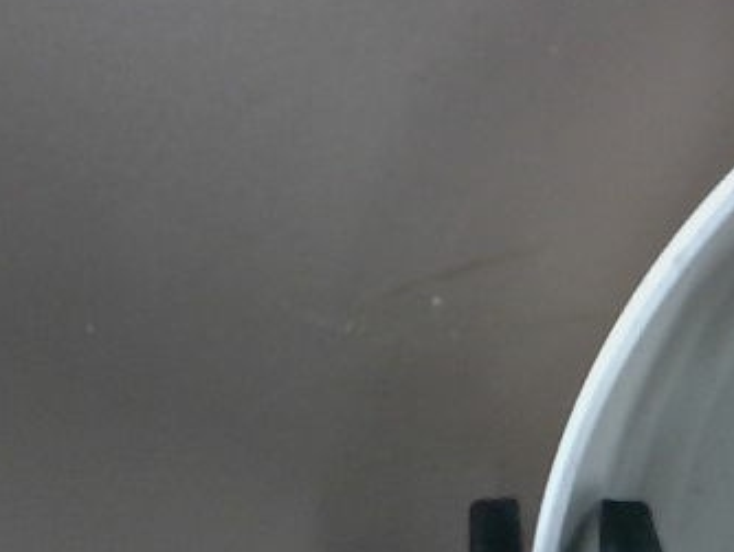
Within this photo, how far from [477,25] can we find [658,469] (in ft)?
0.249

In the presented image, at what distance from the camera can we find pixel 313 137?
5.76 inches

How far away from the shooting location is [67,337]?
6.25 inches

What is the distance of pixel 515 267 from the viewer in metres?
0.151

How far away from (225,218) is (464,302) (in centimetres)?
3.7

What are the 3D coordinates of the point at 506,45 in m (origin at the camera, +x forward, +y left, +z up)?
(0.140, -0.019, 0.032)

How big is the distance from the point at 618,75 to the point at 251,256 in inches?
2.34

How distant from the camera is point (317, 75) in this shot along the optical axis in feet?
0.470

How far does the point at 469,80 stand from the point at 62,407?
0.261ft

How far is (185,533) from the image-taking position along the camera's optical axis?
0.169 m

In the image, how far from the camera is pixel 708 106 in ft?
0.464

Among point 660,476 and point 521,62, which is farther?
point 660,476

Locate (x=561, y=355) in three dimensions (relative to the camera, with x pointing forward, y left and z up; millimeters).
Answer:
(156, -30, -12)

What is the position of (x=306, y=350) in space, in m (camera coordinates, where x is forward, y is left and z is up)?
(0.158, 0.009, -0.011)

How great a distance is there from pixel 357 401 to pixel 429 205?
0.109ft

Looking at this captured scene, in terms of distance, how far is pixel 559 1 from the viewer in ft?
0.452

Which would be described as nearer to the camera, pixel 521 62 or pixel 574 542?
pixel 521 62

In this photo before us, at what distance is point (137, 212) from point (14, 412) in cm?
3.8

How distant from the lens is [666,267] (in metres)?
0.150

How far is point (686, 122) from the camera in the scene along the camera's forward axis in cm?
14.3
